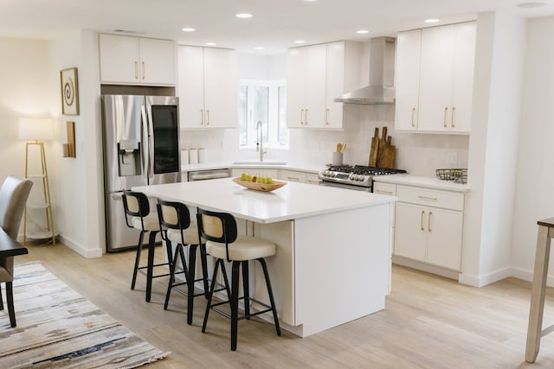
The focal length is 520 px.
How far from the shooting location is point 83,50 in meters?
5.40

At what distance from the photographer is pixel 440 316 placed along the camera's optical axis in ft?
13.1

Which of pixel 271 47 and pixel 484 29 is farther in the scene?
pixel 271 47

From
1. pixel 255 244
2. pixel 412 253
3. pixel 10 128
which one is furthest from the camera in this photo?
pixel 10 128

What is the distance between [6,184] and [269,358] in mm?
2502

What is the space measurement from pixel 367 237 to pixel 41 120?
13.6 feet

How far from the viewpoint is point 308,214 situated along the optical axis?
344 cm

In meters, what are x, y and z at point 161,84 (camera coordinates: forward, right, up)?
(6.05, -1.34, 1.16)

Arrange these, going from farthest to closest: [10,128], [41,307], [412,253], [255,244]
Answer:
[10,128] → [412,253] → [41,307] → [255,244]

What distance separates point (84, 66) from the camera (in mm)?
5426

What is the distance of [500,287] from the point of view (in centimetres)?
472

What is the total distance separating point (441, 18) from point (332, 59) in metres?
1.67

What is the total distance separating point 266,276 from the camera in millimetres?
3463

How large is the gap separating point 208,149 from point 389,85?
2616mm

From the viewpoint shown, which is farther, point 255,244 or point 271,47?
point 271,47

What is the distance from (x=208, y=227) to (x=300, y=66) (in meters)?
3.70

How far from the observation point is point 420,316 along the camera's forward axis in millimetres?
3982

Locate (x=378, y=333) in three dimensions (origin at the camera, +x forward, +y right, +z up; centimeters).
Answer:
(368, 71, -105)

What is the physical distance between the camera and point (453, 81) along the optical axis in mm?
4930

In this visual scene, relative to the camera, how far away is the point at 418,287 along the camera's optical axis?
468 cm

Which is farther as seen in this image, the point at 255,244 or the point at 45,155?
the point at 45,155

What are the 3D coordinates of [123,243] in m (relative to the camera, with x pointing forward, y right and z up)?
(5.81, -1.70, -0.65)

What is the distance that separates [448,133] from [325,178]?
1437 mm
